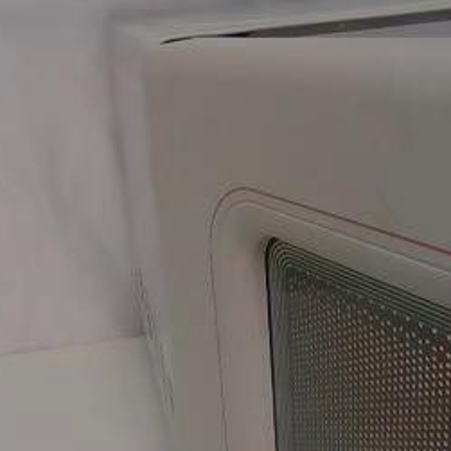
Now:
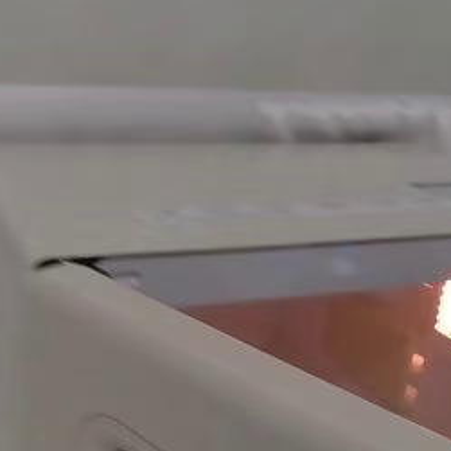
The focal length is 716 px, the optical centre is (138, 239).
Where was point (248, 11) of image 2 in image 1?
out of view
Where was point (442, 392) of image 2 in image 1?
out of view
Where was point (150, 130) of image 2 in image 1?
out of view
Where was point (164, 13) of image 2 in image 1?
out of view
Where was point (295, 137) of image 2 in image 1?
out of view
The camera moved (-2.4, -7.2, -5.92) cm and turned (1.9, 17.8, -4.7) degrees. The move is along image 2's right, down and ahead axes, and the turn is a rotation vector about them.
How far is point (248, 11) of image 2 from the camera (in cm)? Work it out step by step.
In image 1: out of view, so can't triangulate
Depth ≈ 74.0 cm
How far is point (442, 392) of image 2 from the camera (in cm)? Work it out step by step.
In image 1: out of view, so can't triangulate
Depth ≈ 48.7 cm
